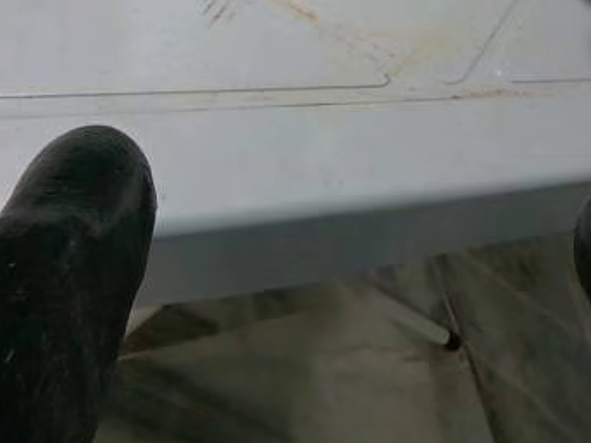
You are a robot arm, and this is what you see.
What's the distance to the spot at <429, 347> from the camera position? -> It's about 97 cm away.
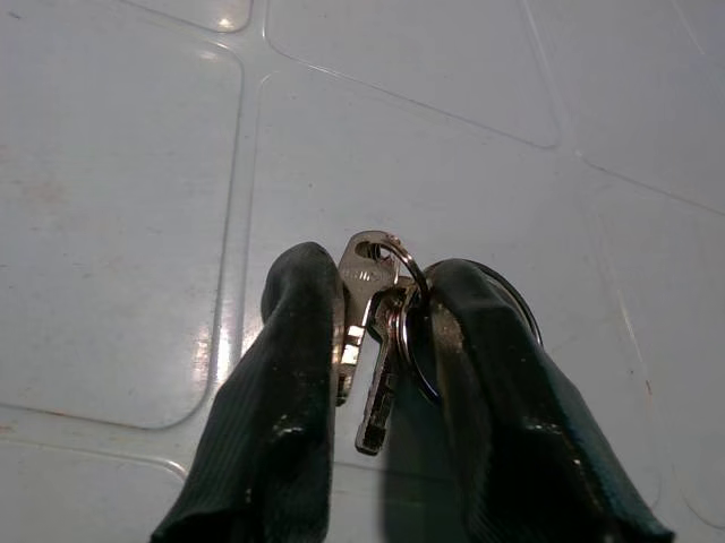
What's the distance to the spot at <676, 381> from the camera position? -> It's about 13 cm away.
